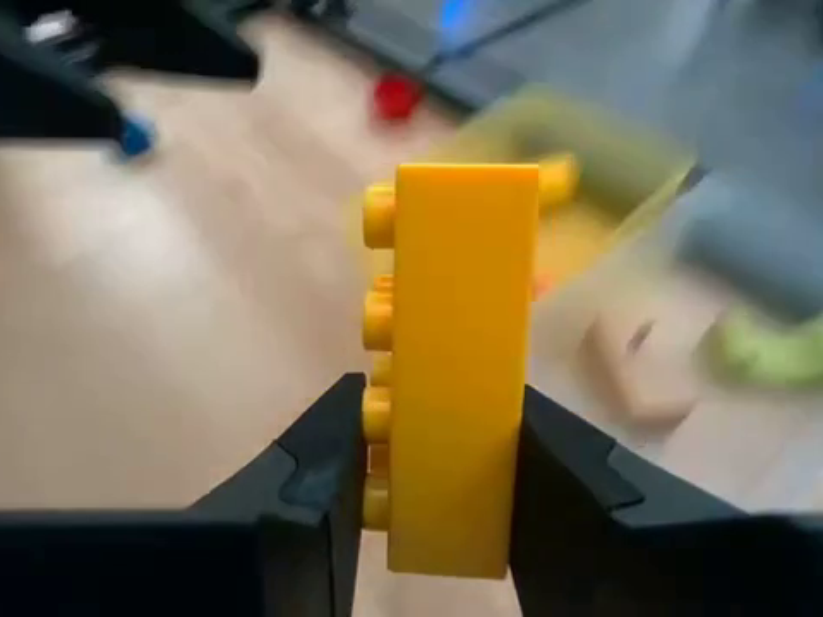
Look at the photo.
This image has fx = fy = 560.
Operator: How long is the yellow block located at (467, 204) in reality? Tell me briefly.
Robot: End to end, the yellow block located at (467, 204) spans about 0.061 meters.
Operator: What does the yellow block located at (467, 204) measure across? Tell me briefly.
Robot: The true width of the yellow block located at (467, 204) is 0.018 meters.
